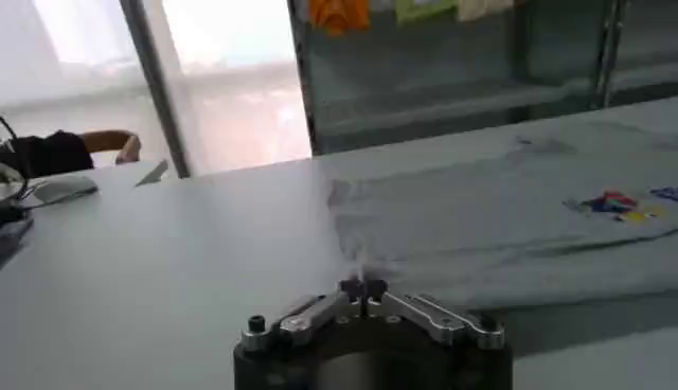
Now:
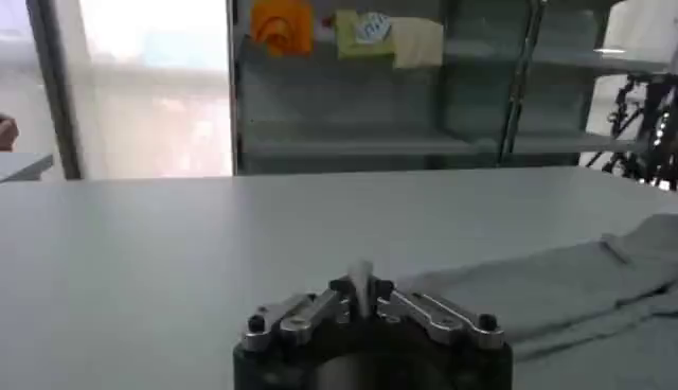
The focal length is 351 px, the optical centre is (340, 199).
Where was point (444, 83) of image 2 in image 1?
[522, 25]
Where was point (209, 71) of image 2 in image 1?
[283, 63]
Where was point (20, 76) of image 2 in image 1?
[136, 96]
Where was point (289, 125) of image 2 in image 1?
[359, 100]
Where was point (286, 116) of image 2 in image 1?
[356, 91]
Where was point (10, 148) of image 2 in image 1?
[137, 159]
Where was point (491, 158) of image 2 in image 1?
[584, 101]
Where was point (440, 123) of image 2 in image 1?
[521, 71]
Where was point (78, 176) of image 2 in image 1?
[187, 173]
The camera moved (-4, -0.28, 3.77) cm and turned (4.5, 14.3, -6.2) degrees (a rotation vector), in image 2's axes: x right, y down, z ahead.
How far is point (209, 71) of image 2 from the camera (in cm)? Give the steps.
In image 1: (283, 63)
Lens distortion: small
With the camera's turn undone = (283, 63) rotated by (-4.5, -14.3, 6.2) degrees = (205, 75)
Parallax in x = 205 - 209 = -4 px, too small to triangulate
Depth ≈ 152.4 cm
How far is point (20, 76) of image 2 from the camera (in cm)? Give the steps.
In image 1: (136, 96)
Lens distortion: small
With the camera's turn undone = (136, 96) rotated by (-4.5, -14.3, 6.2) degrees = (18, 78)
Parallax in x = 18 - 20 = -2 px, too small to triangulate
Depth ≈ 140.3 cm
